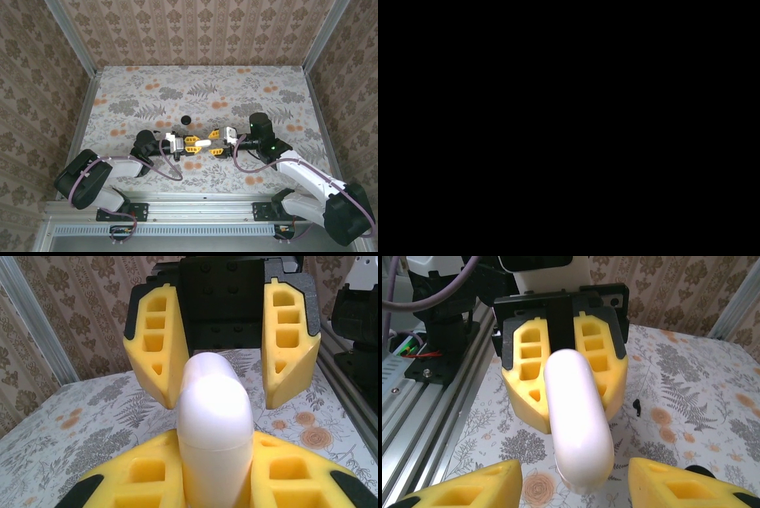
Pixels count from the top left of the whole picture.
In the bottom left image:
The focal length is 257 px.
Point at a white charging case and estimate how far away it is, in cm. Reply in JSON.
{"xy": [216, 416], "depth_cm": 6.6}
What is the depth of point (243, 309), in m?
0.171
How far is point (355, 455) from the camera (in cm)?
29.6
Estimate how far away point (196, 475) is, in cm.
6.7
